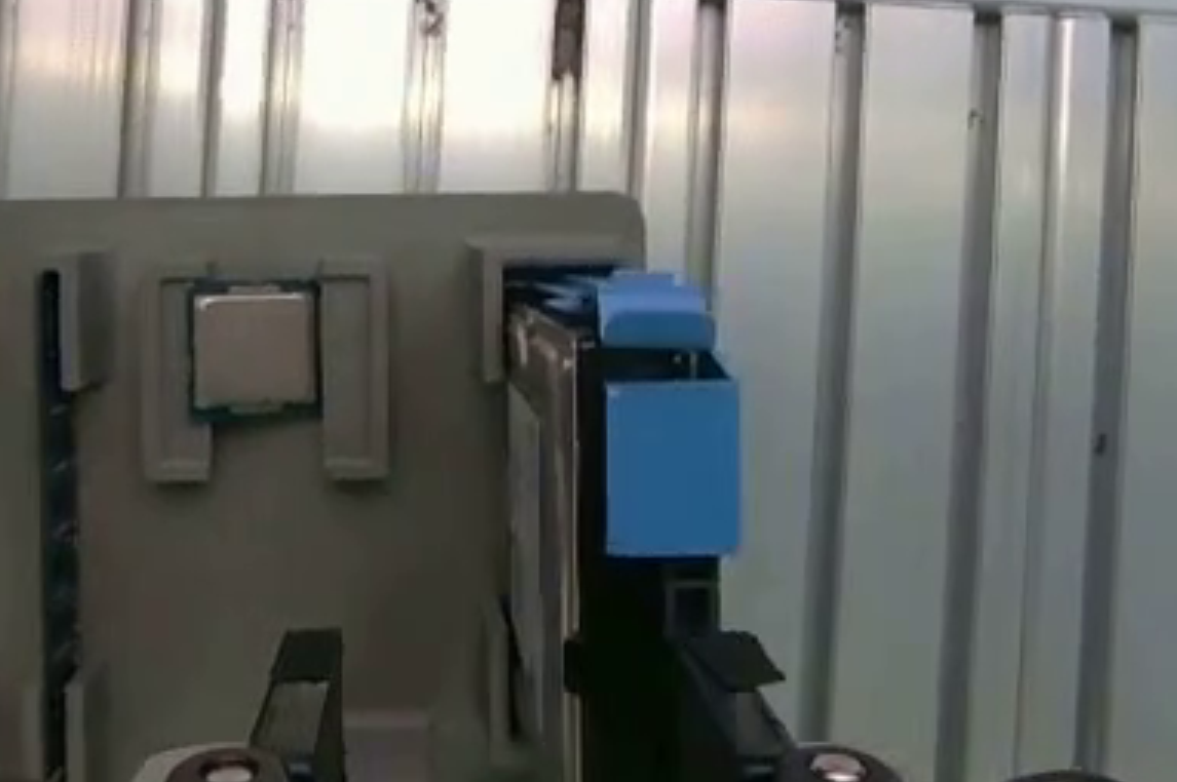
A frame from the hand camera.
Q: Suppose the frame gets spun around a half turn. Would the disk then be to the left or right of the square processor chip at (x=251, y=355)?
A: left
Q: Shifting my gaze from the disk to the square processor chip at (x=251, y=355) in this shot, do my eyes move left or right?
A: left
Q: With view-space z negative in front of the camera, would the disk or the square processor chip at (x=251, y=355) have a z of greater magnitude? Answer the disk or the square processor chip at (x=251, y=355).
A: the square processor chip
